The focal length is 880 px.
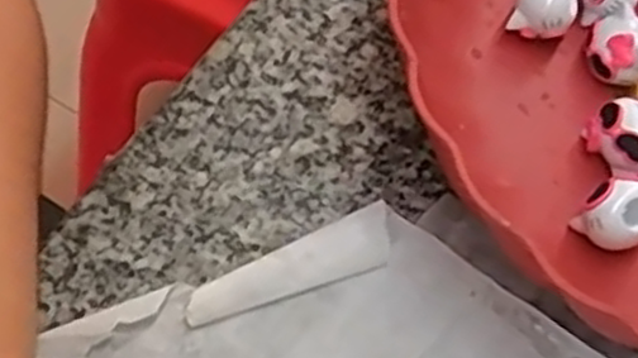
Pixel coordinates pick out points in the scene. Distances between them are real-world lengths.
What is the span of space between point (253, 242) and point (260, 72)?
0.065 meters

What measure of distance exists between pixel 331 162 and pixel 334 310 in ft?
0.173

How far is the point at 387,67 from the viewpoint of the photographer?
0.317 m

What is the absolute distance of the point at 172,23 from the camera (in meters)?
0.676

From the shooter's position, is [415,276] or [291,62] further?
[291,62]

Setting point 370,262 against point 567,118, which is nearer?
point 370,262

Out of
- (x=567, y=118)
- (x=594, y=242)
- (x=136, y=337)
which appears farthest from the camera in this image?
(x=567, y=118)

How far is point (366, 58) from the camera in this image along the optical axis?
1.043 feet

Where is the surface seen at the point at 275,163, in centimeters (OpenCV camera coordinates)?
(-1.5, -0.5, 29.3)

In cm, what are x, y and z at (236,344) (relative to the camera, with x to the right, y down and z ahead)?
(-2.4, 4.9, 25.9)

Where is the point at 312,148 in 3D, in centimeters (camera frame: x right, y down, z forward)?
(-0.2, -1.0, 29.8)

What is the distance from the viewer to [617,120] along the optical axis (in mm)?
290

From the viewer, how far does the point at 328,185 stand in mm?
291

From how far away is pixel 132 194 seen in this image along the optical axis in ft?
0.918

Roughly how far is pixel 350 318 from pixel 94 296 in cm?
7.7

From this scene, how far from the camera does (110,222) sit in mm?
275

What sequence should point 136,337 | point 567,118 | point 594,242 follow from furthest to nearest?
point 567,118
point 594,242
point 136,337

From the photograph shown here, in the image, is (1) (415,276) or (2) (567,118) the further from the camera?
(2) (567,118)

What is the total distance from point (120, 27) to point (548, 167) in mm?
479

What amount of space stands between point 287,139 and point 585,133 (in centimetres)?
10.3

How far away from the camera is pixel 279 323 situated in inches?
10.42

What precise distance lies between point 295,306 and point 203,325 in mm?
29

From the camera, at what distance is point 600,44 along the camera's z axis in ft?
1.031
